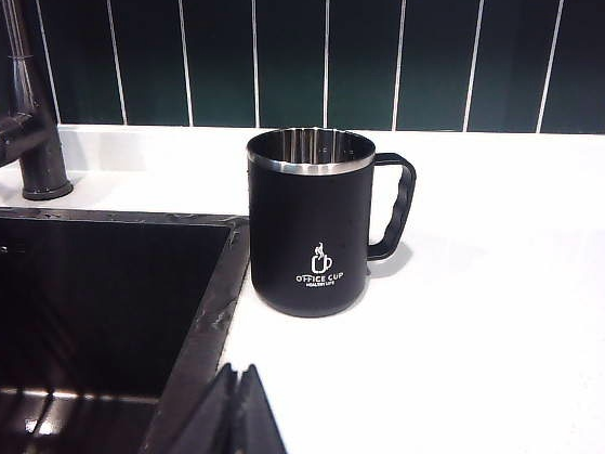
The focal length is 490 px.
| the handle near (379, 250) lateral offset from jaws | 6.9 centimetres right |
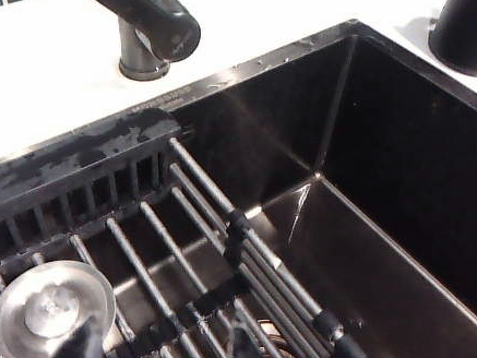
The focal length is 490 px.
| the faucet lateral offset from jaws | 3.4 centimetres left |
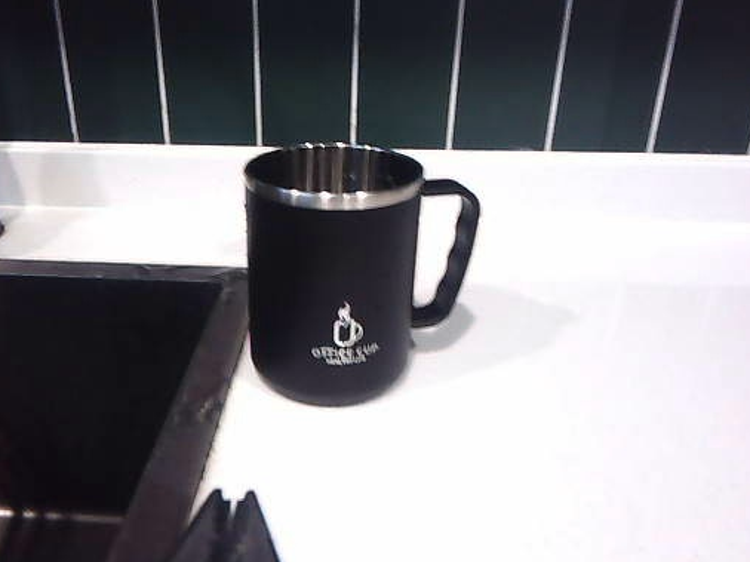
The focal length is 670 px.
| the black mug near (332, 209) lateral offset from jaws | 1.7 centimetres right |
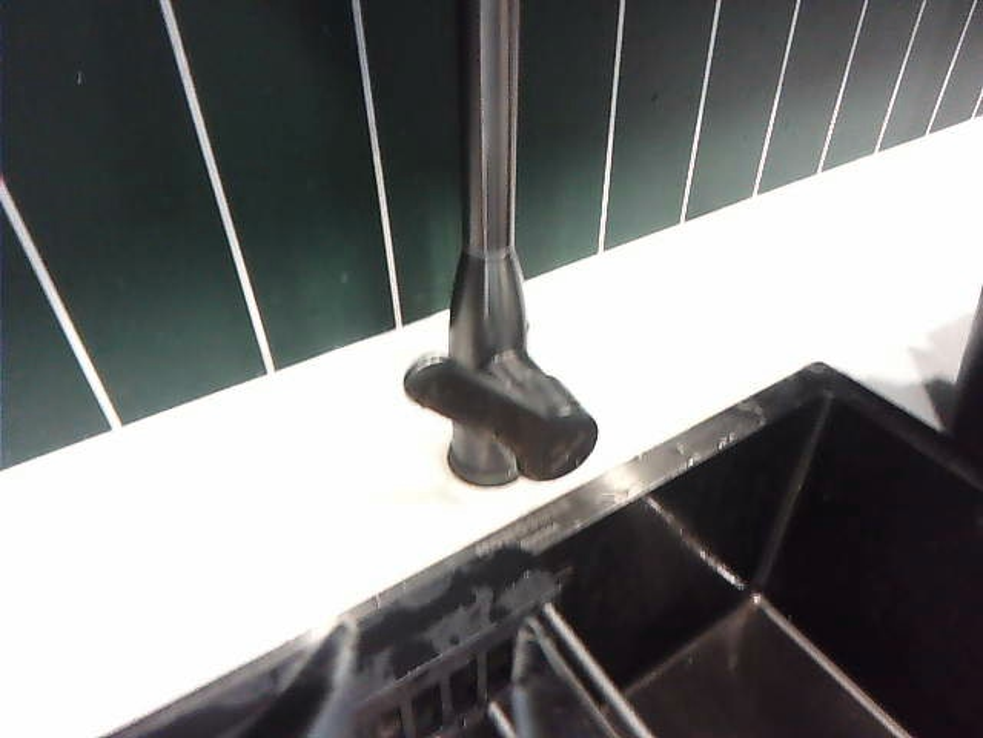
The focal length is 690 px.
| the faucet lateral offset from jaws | 1.4 centimetres right |
